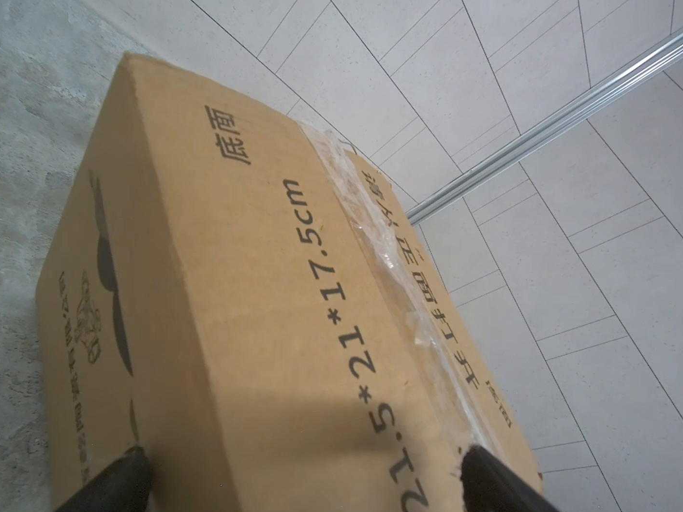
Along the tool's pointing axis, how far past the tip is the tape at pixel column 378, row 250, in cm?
8.7 centimeters or so.

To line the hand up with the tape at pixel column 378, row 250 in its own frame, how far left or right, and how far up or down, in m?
Move the gripper 0.038 meters to the right and 0.027 meters up.

